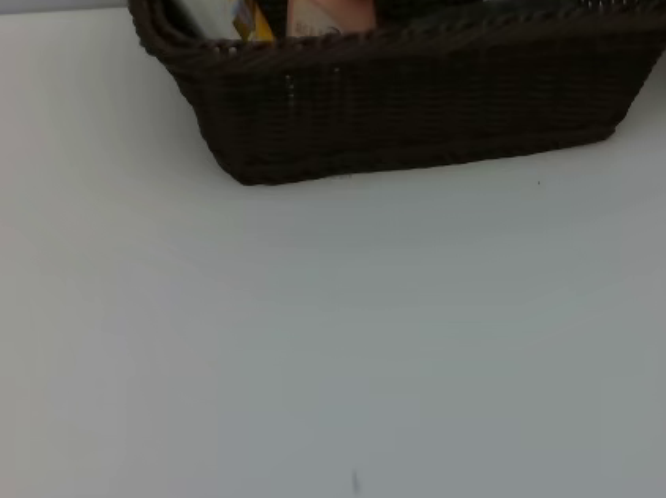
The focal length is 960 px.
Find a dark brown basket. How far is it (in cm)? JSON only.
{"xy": [404, 95], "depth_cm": 39.2}
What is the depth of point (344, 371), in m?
0.367
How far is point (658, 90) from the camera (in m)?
0.500
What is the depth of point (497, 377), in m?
0.369
